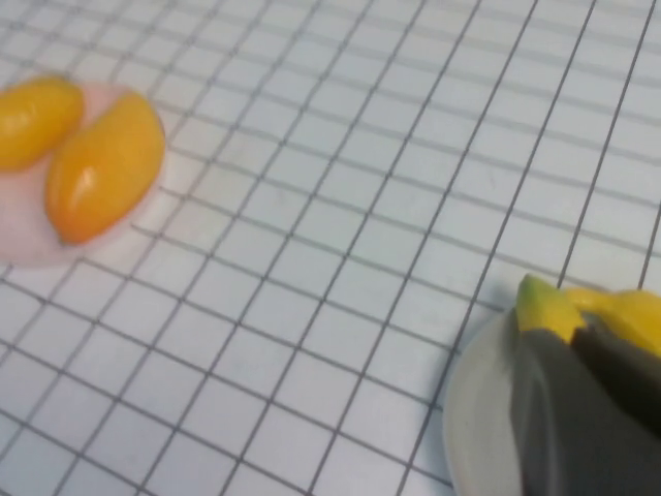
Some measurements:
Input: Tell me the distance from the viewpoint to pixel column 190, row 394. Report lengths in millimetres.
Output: 416 mm
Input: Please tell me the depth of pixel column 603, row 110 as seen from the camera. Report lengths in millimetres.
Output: 504 mm
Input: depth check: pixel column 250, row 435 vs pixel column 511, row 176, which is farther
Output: pixel column 511, row 176
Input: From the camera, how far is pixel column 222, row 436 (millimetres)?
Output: 397 mm
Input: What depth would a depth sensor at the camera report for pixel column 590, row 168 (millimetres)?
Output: 476 mm
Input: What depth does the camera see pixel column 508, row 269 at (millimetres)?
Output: 437 mm
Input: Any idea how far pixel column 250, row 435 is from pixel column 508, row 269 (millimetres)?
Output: 207 mm
